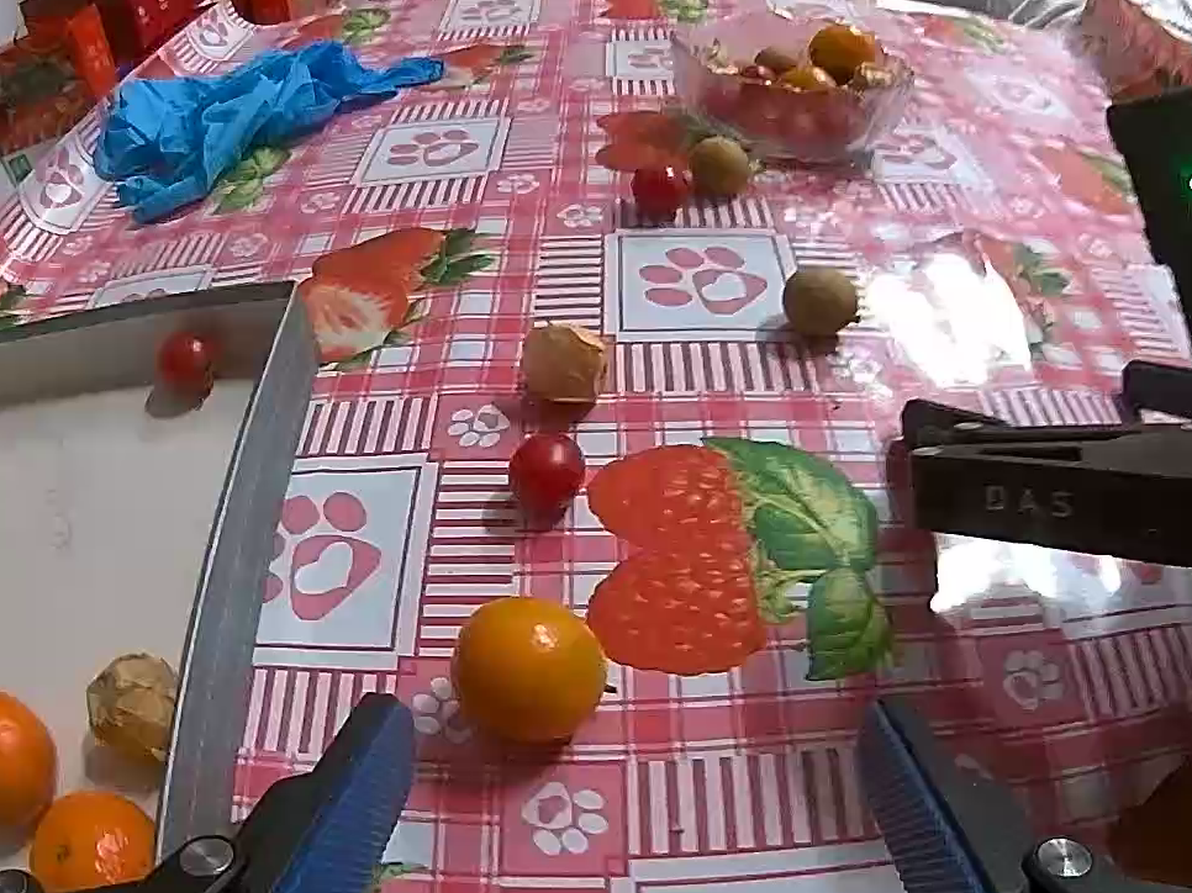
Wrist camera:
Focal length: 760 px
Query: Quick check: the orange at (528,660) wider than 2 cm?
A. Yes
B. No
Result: A. Yes
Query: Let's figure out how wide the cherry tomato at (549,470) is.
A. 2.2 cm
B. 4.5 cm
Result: A. 2.2 cm
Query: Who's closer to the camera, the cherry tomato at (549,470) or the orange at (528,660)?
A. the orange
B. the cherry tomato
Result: A. the orange
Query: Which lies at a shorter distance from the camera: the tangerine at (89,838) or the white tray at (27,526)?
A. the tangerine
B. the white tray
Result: A. the tangerine
